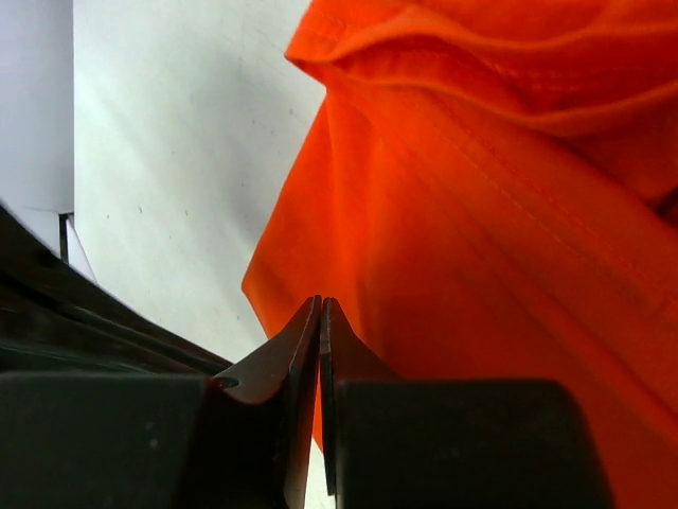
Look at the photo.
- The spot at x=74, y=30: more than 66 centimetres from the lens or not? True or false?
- False
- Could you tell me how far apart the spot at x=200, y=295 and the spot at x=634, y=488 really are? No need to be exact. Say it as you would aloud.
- Twenty-eight centimetres
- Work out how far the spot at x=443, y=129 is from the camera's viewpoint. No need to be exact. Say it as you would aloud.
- Twelve centimetres
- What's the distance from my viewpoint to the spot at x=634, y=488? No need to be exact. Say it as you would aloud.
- Ten centimetres
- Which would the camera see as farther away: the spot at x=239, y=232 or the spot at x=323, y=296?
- The spot at x=239, y=232
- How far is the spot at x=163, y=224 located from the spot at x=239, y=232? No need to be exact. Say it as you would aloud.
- Thirteen centimetres
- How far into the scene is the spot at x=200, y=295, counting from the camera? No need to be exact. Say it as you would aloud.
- Thirty-one centimetres
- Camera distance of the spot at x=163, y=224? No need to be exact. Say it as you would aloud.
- Thirty-five centimetres
